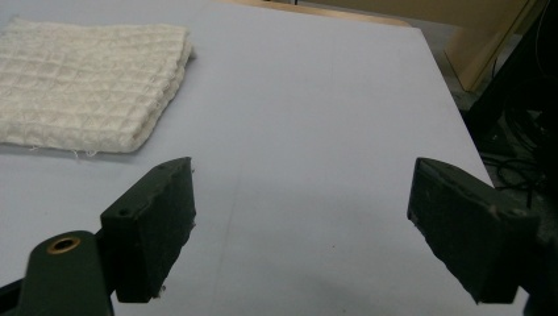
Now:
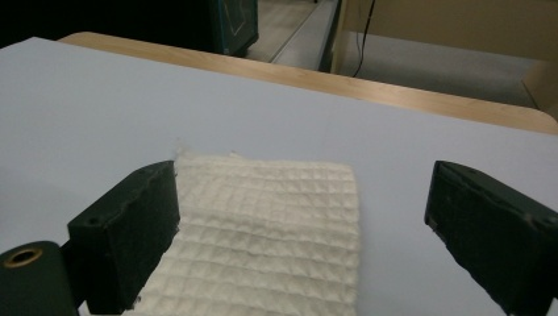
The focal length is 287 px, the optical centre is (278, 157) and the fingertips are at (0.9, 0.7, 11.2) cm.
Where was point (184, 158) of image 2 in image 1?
[16, 25]
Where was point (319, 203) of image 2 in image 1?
[145, 51]
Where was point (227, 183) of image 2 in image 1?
[56, 41]
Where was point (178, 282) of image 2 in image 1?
out of view
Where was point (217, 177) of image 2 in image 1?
[48, 37]
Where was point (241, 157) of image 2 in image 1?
[79, 25]
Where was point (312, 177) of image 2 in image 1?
[143, 32]
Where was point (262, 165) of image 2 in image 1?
[98, 28]
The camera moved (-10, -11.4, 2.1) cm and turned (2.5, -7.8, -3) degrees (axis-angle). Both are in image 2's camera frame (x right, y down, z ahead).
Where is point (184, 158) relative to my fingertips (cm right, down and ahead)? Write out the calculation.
Match in image 1: (16, 25)
Lens distortion: small
Without the rotation = (16, 25) rotated by (-2.5, 7.8, 3) degrees = (90, 41)
Shift in y = 41 − 158 = -117 px
Pixels from centre = 41 − 157 = -116 px
Depth = (focal length × move down − pixels from centre × move ahead) / shift = (287 × (-11.4) − (-116) × 2.1) / (-117) = (-3271.8 − (-243.6)) / (-117) = -3028.2 / (-117) = 25.9 cm
Right of the camera = (x − centre x) × depth / focal length = (184 − 278) × 25.9 / 287 = -8.5 cm
Down from the camera = (y − centre y) × depth / focal length = (158 − 157) × 25.9 / 287 = 0.1 cm
From the fingertips = (right, down, depth) − fingertips = (-8.5, 0.1, 25.9) − (0.9, 0.7, 11.2) = (-9.4, -0.6, 14.7) cm
Would the fingertips close on that exact spot? no
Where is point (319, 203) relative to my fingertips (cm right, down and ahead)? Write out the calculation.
Match in image 1: (145, 51)
Lens distortion: small
Without the rotation = (145, 51) rotated by (-2.5, 7.8, 3) degrees = (196, 64)
Shift in y = 64 − 203 = -139 px
Pixels from centre = 64 − 157 = -93 px
Depth = (focal length × move down − pixels from centre × move ahead) / shift = (287 × (-11.4) − (-93) × 2.1) / (-139) = (-3271.8 − (-195.3)) / (-139) = -3076.5 / (-139) = 22.1 cm
Right of the camera = (x − centre x) × depth / focal length = (319 − 278) × 22.1 / 287 = 3.2 cm
Down from the camera = (y − centre y) × depth / focal length = (203 − 157) × 22.1 / 287 = 3.5 cm
From the fingertips = (right, down, depth) − fingertips = (3.2, 3.5, 22.1) − (0.9, 0.7, 11.2) = (2.3, 2.8, 10.9) cm
Would the fingertips close on that exact spot? no
